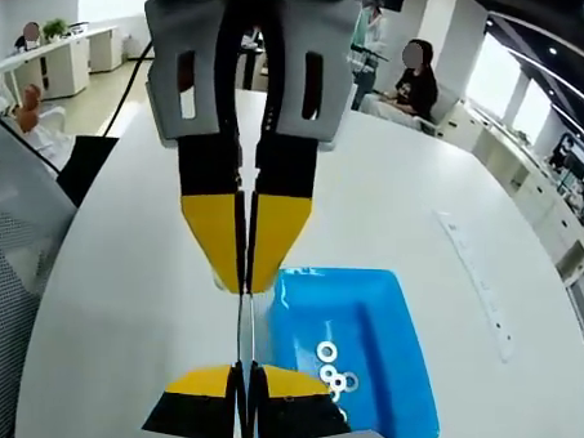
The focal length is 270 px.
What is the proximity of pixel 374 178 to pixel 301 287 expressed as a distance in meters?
0.32

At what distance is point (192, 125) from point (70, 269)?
9.29 inches

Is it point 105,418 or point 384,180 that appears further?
point 384,180

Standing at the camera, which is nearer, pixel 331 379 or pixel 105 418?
pixel 105 418

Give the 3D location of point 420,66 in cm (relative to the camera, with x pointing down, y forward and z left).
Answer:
(-116.3, 167.5, -101.8)

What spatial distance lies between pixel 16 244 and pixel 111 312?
139 mm

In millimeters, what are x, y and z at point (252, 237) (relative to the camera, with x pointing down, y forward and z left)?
(7, 107, 16)

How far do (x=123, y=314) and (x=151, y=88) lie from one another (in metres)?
0.20

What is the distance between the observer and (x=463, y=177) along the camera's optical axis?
0.68 metres

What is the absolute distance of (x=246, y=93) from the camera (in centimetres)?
66.9

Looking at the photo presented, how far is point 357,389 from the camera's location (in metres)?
0.20

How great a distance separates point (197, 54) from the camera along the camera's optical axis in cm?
8.3

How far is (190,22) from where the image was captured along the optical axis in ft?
0.25

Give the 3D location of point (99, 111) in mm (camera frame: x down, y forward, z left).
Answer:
(-1055, 1912, 1700)

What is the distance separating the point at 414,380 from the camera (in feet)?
0.61

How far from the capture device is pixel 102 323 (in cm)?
18.3

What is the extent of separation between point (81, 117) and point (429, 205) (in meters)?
2.64

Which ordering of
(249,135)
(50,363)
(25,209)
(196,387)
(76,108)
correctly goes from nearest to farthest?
(196,387) → (50,363) → (25,209) → (249,135) → (76,108)

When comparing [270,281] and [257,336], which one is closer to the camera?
[270,281]

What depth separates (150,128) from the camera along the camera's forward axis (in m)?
0.44

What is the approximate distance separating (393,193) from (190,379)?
1.501 feet

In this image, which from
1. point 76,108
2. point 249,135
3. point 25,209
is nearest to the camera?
point 25,209

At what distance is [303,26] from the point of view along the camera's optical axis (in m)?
0.08
